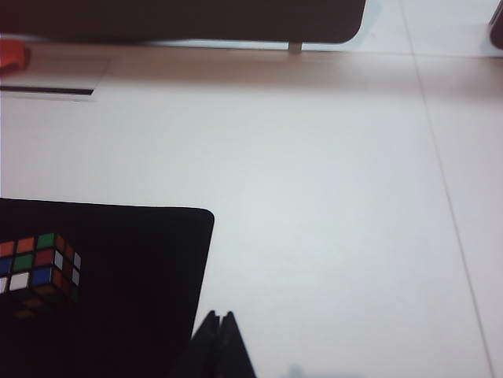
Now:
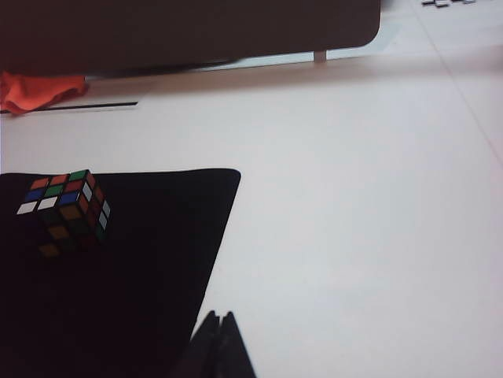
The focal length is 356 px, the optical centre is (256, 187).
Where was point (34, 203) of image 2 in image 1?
[5, 280]
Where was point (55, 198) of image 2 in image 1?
[26, 275]
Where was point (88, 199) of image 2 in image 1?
[60, 268]
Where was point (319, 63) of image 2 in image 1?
[294, 54]
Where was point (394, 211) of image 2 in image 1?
[358, 278]
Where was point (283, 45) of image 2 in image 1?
[257, 33]
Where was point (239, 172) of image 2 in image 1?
[212, 214]
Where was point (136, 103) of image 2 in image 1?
[91, 92]
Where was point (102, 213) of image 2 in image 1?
[74, 269]
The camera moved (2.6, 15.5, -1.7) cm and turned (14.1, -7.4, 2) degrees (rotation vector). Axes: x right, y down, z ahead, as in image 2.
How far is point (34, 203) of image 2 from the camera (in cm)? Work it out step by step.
In image 1: (5, 280)
Lens distortion: small
Corrected for the turn = (5, 280) rotated by (-14.1, 7.4, -2) degrees = (53, 378)
Disparity in y = 378 - 203 = 175 px
Pixels from centre = 378 - 187 = 191 px
Depth = (focal length × move down - pixels from centre × move ahead) / disparity = (356 × 15.5 - 191 × (-1.7)) / 175 = (5518 - (-324.7)) / 175 = 5842.7 / 175 = 33.4 cm
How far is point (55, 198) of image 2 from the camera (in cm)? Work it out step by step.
In image 1: (26, 275)
Lens distortion: small
Corrected for the turn = (26, 275) rotated by (-14.1, 7.4, -2) degrees = (73, 373)
Disparity in y = 373 - 198 = 175 px
Pixels from centre = 373 - 187 = 186 px
Depth = (focal length × move down - pixels from centre × move ahead) / disparity = (356 × 15.5 - 186 × (-1.7)) / 175 = (5518 - (-316.2)) / 175 = 5834.2 / 175 = 33.3 cm
